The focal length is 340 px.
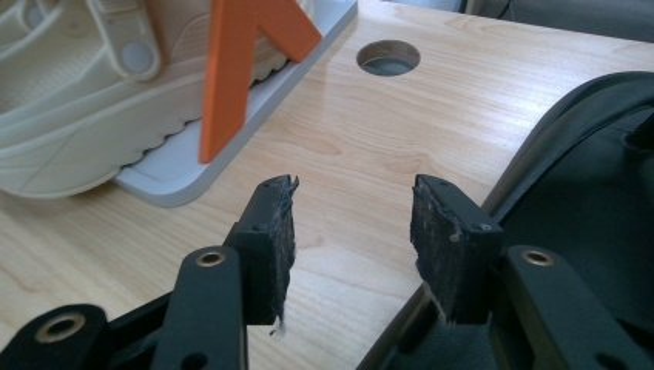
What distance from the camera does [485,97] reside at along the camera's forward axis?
226 mm

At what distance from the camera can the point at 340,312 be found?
15.2 cm

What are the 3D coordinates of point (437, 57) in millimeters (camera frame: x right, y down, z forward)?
(86, -98, 258)

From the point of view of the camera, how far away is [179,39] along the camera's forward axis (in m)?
0.190

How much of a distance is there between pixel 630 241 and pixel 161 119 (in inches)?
10.00

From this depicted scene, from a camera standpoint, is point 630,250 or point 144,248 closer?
point 630,250

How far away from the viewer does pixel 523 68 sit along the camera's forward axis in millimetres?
240

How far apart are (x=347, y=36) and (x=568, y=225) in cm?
21.8

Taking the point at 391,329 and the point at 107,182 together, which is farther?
the point at 107,182

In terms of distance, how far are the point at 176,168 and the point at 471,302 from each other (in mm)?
177

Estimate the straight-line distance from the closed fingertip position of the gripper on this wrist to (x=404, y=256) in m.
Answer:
0.066

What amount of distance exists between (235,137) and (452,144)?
0.441ft

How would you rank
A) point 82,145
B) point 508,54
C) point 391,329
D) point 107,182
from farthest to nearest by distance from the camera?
point 508,54 > point 107,182 > point 82,145 > point 391,329

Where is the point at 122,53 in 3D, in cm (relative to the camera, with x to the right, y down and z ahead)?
(-10.4, -6.7, 16.9)

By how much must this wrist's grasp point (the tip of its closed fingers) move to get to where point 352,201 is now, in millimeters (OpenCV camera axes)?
(6, 3, 74)

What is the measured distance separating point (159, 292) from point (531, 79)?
26.8 centimetres

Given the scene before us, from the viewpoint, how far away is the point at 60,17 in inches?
8.01

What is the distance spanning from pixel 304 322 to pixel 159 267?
0.272 ft

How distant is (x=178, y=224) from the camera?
0.190 metres

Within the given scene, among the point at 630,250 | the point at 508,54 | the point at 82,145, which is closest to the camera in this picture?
the point at 630,250

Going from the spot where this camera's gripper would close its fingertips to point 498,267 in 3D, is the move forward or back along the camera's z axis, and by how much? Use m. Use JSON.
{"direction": "back", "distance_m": 0.040}

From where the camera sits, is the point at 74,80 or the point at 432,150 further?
the point at 432,150

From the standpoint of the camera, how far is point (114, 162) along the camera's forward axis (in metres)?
0.192

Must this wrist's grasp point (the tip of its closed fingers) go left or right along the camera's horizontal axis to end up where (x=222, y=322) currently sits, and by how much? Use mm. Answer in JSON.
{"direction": "left", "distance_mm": 26}

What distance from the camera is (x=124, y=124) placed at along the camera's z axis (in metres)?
0.186

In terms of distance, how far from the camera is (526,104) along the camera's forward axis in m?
0.219

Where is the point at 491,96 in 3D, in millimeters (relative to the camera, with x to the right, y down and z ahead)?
(112, -60, 226)
